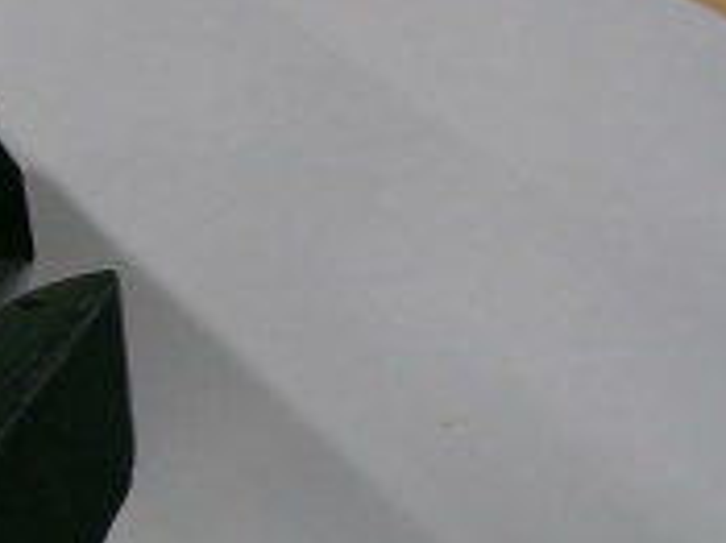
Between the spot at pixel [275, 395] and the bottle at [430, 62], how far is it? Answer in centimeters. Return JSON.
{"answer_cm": null}

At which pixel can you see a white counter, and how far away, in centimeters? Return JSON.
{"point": [504, 213], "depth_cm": 34.3}

